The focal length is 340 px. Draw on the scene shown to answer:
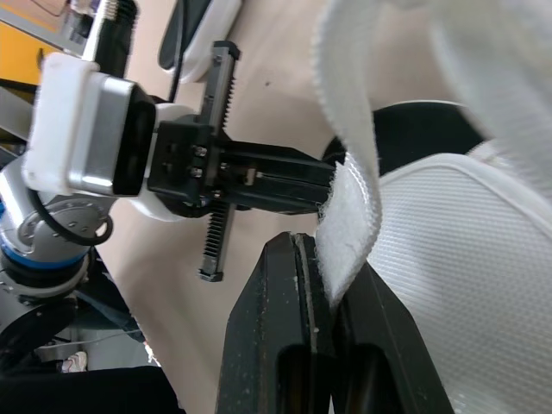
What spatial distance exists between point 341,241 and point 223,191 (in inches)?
4.22

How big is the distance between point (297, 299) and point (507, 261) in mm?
69

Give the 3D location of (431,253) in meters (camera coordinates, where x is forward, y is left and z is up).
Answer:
(0.110, -0.051, -0.014)

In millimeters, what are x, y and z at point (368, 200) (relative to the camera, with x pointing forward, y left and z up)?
(61, -17, 2)

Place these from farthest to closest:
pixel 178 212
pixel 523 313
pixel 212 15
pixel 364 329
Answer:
1. pixel 212 15
2. pixel 178 212
3. pixel 523 313
4. pixel 364 329

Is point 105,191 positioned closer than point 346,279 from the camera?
No

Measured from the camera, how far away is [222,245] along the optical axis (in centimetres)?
18.4

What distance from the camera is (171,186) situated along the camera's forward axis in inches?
6.13

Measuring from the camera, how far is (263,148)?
160 mm

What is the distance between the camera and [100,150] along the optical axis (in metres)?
0.12

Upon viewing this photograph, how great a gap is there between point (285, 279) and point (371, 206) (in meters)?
0.02

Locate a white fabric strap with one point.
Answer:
(350, 164)

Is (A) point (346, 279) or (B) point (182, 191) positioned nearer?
(A) point (346, 279)

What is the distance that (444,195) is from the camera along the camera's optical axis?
0.375ft

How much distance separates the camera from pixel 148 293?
0.32 metres

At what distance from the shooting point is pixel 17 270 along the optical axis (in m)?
0.24

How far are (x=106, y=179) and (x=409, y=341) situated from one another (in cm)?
10.9

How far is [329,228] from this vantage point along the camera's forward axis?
7.1 cm
